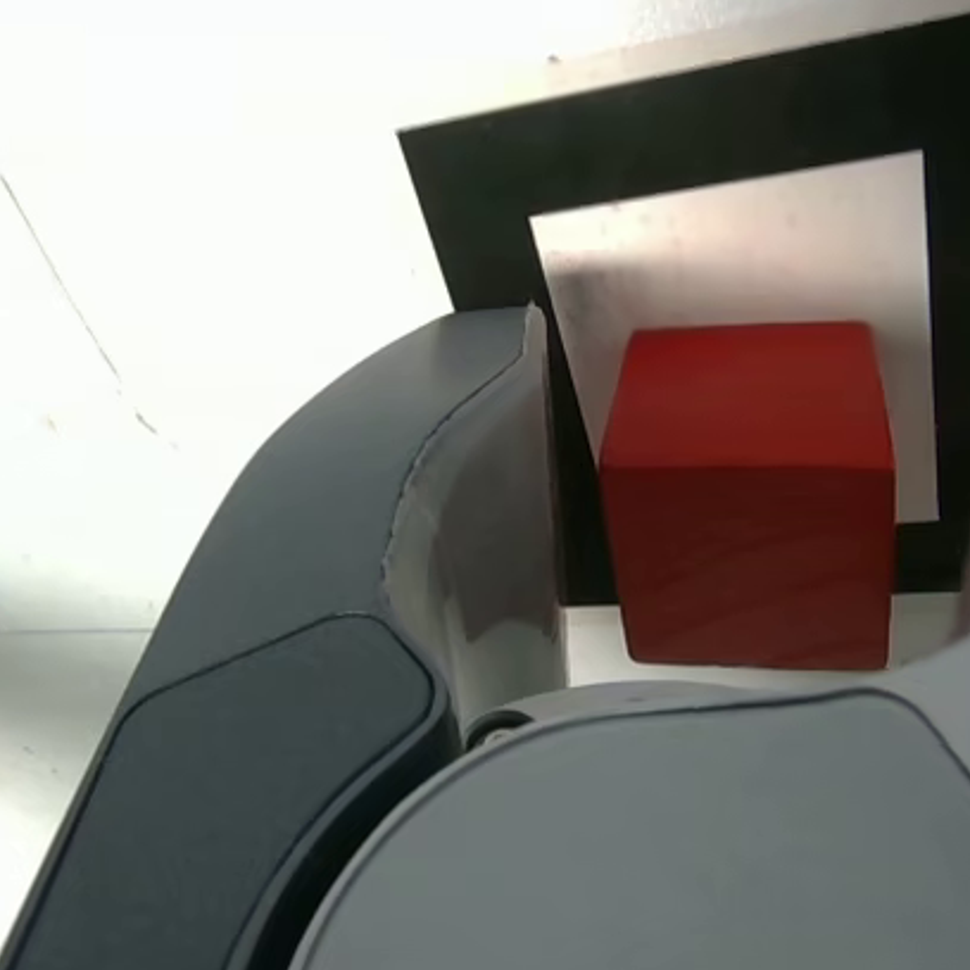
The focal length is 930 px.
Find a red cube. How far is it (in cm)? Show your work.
Location: (745, 455)
Edge pixels: (605, 496), (892, 496)
Apparent size = 892 - 605 = 287 px
Real size ≈ 3.7 cm
Distance from the camera = focal length × real size / apparent size = 930 × 3.7 / 287 = 12.0 cm
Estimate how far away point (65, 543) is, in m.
0.225
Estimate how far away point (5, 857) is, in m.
0.328
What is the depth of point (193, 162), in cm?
16.1
